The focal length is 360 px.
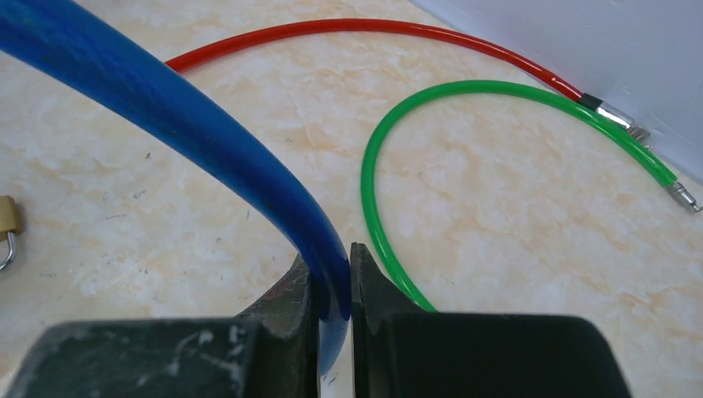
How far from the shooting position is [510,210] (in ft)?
1.07

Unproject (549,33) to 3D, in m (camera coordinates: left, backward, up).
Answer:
(-0.226, -0.406, 0.192)

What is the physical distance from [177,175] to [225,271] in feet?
0.32

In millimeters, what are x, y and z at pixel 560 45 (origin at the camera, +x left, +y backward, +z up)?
(-239, -406, 179)

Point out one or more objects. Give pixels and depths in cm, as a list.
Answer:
- smaller brass padlock (7,217): 26.2 cm

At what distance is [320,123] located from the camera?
349 mm

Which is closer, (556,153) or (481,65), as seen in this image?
(556,153)

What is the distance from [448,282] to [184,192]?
0.752 ft

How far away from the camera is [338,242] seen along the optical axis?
4.11 inches

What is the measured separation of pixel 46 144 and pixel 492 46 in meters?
0.46

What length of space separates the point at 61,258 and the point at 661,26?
55.8cm

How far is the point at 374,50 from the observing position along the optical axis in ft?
1.34

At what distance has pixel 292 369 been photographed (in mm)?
55

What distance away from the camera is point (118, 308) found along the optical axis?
0.25 metres

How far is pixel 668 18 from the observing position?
0.33 metres

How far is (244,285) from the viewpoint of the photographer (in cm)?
26.9

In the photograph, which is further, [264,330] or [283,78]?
[283,78]

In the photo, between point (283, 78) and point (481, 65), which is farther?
point (481, 65)
